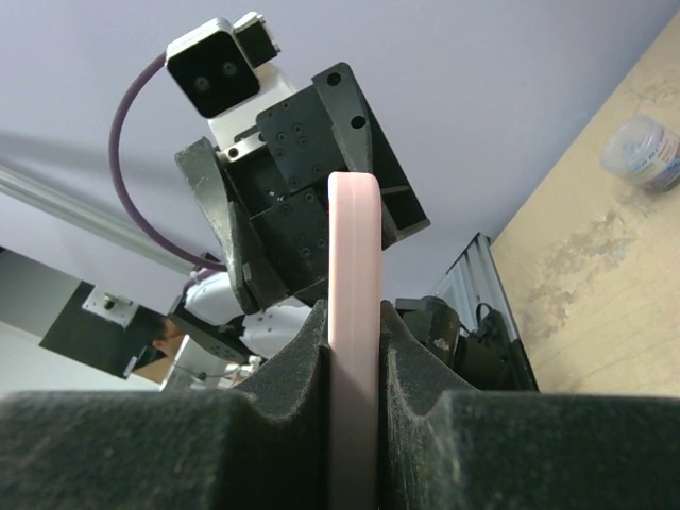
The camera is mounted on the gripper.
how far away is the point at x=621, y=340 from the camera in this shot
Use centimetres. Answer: 39.9 cm
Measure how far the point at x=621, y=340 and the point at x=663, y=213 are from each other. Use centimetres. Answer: 12.9 cm
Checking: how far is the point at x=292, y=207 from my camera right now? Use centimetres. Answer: 25.7 cm
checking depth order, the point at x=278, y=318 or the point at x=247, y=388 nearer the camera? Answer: The point at x=247, y=388
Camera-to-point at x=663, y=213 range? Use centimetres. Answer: 41.7 cm
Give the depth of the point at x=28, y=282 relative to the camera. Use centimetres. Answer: 330.2 cm
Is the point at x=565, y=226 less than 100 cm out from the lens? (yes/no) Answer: Yes
